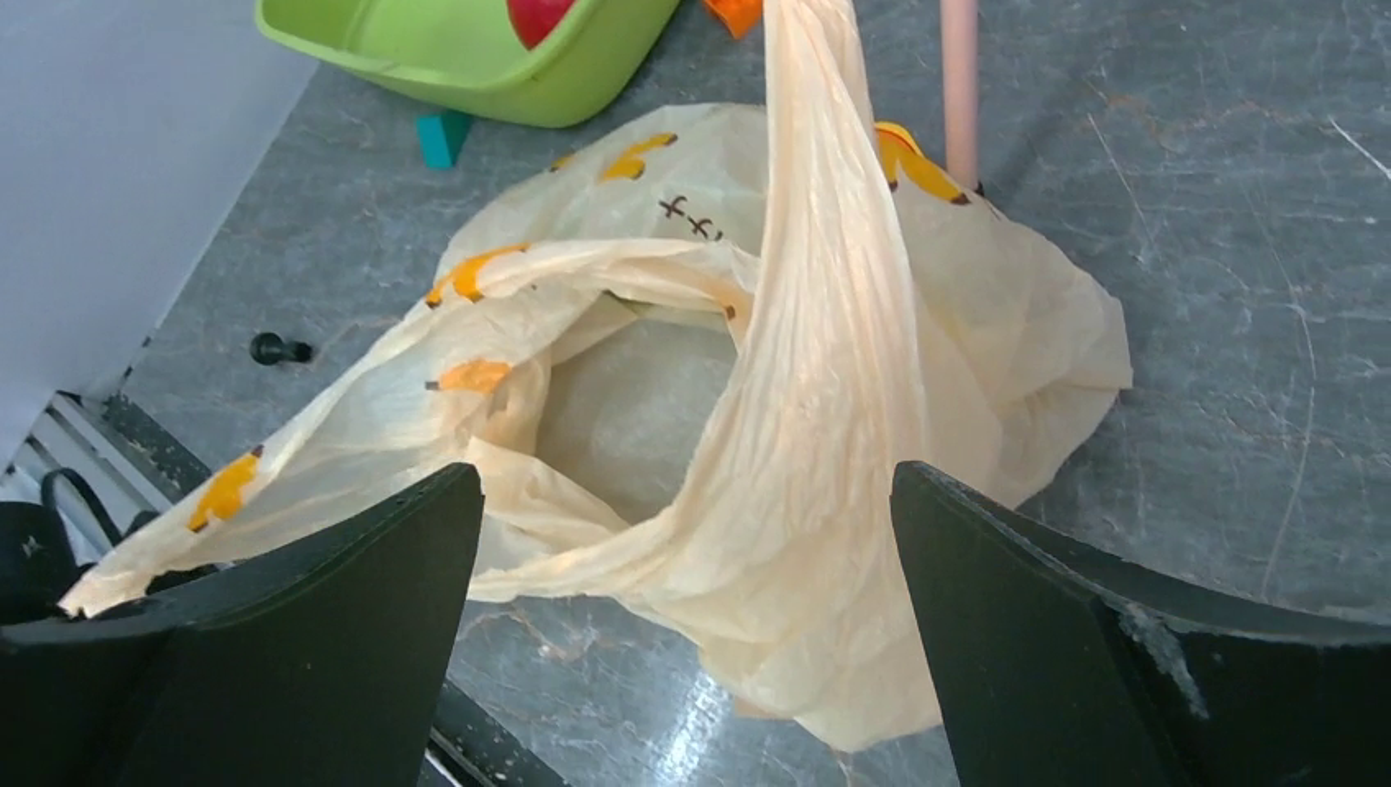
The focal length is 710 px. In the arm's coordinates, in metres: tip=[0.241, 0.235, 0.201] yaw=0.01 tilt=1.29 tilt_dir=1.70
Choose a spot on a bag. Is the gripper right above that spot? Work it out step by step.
Bag: pixel (820, 377)
Going straight down, the gripper lands at: (750, 516)
Gap right in the picture ≈ 0.025 m
Gap up in the picture ≈ 0.029 m
Picture right, in the arm's axes = (cos(yaw), sin(yaw)) = (cos(0.01), sin(0.01)) = (1.000, 0.010)
Picture up, in the arm's axes = (-sin(yaw), cos(yaw)) = (-0.010, 1.000)
Move = gap right × picture right + gap up × picture up = 0.025 × (1.000, 0.010) + 0.029 × (-0.010, 1.000) = (0.025, 0.029) m
New position = tip + move = (0.241, 0.235) + (0.025, 0.029) = (0.266, 0.264) m
Length of the move = √(0.025² + 0.029²) = 0.038 m
Lined up (within 0.02 m)? 0.038 ≥ 0.02, so no
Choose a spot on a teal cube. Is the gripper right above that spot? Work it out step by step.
Teal cube: pixel (442, 138)
Going straight down, the gripper lands at: (750, 516)
Gap right in the picture ≈ -0.256 m
Gap up in the picture ≈ 0.314 m
Picture right, in the arm's axes = (cos(yaw), sin(yaw)) = (cos(0.01), sin(0.01)) = (1.000, 0.010)
Picture up, in the arm's axes = (-sin(yaw), cos(yaw)) = (-0.010, 1.000)
Move = gap right × picture right + gap up × picture up = -0.256 × (1.000, 0.010) + 0.314 × (-0.010, 1.000) = (-0.259, 0.311) m
New position = tip + move = (0.241, 0.235) + (-0.259, 0.311) = (-0.018, 0.546) m
Length of the move = √((-0.259)² + 0.311²) = 0.405 m
Lined up (within 0.02 m)? 0.405 ≥ 0.02, so no
